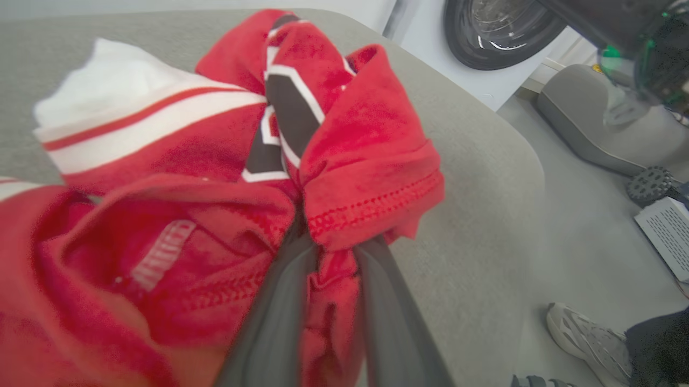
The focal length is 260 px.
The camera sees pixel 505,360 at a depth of 6.4 in.
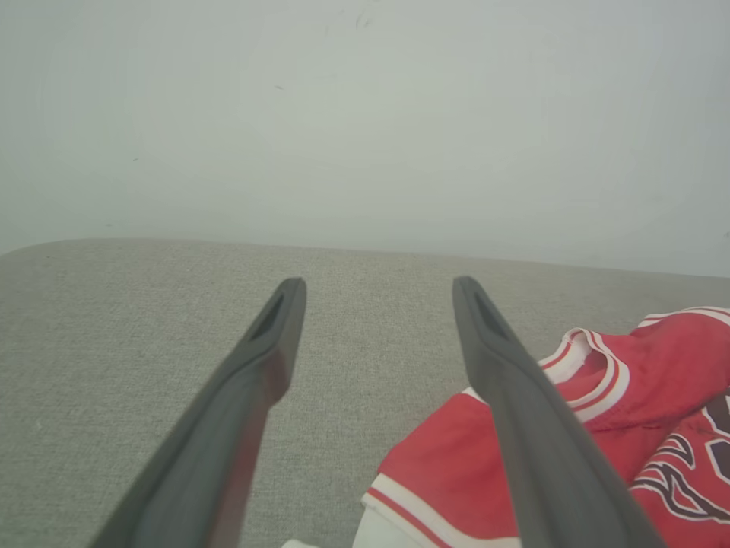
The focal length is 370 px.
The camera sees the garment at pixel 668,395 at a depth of 9.3 in.
